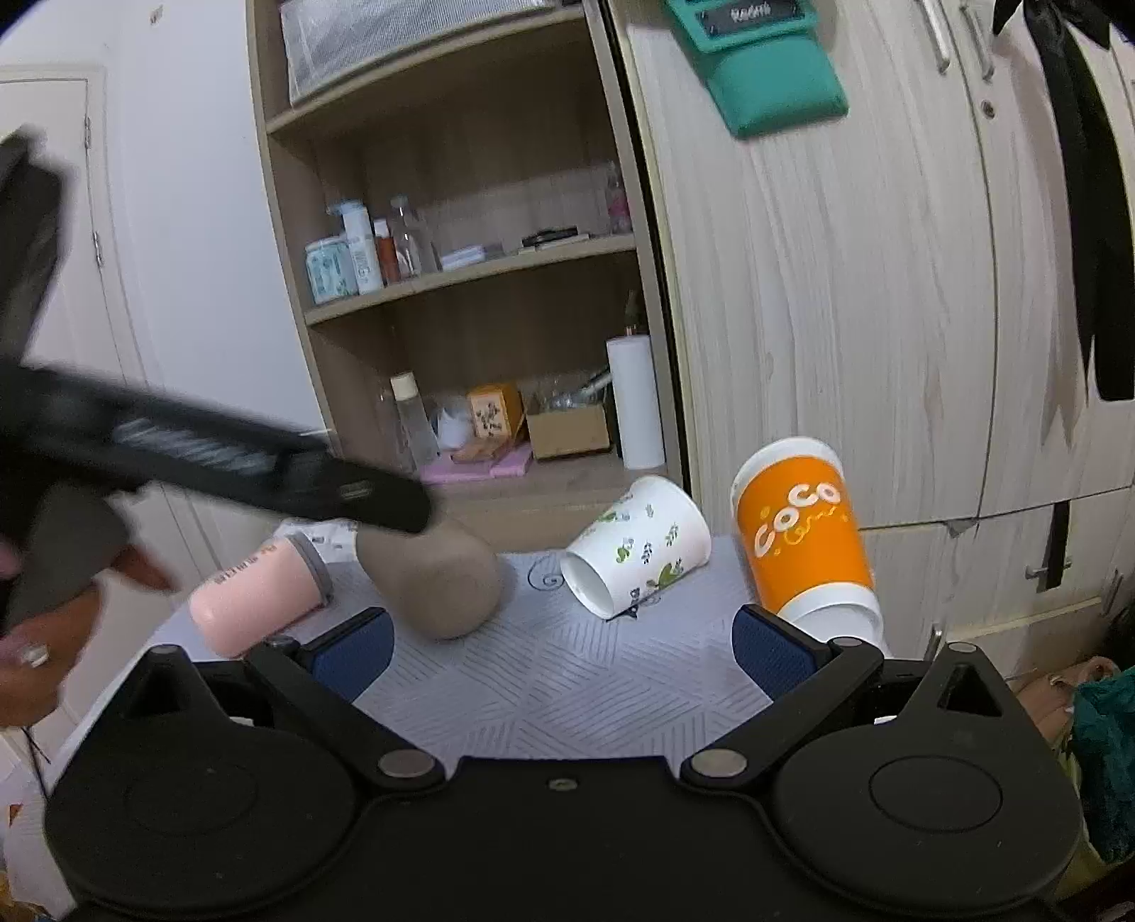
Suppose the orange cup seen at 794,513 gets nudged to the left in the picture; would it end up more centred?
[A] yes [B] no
[A] yes
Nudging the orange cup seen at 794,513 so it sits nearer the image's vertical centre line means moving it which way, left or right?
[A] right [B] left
[B] left
